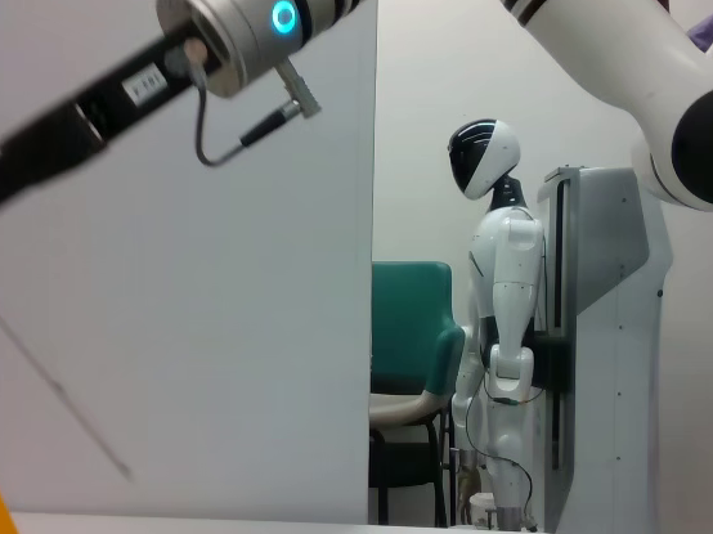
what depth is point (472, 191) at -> I'd estimate 80.1 in.
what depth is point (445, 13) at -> I'd estimate 102.2 in.
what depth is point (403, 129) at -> I'd estimate 102.7 in.
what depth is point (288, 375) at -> I'd estimate 31.0 in.
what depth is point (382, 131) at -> I'd estimate 102.9 in.
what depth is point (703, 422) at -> I'd estimate 103.7 in.
